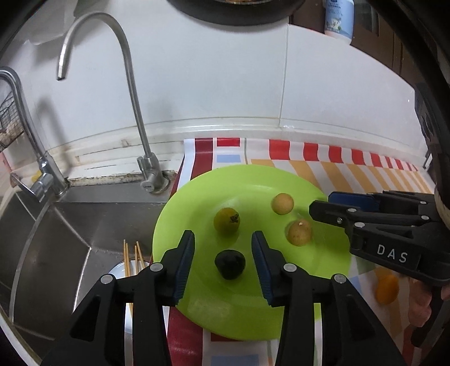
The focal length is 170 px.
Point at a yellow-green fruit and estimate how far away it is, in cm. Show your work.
Position in the image: (226, 220)
Edges: (226, 207), (226, 235)
Apparent size = 235 − 207 = 28 px
Real size ≈ 3.0 cm
Depth = focal length × real size ÷ apparent size = 170 × 3.0 ÷ 28 = 18.2 cm
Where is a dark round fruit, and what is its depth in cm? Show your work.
Position in the image: (230, 265)
Edges: (218, 271), (244, 256)
Apparent size = √((244 − 218)² + (271 − 256)²) = 30 px
Real size ≈ 2.5 cm
Depth = focal length × real size ÷ apparent size = 170 × 2.5 ÷ 30 = 14.2 cm
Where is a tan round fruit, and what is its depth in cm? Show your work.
Position in the image: (282, 203)
Edges: (272, 209), (293, 198)
Apparent size = √((293 − 272)² + (209 − 198)²) = 24 px
Real size ≈ 2.8 cm
Depth = focal length × real size ÷ apparent size = 170 × 2.8 ÷ 24 = 19.8 cm
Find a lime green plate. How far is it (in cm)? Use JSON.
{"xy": [253, 186], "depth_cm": 23.6}
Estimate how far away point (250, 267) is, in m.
0.160
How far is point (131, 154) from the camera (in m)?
0.315
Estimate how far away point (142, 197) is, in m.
0.263
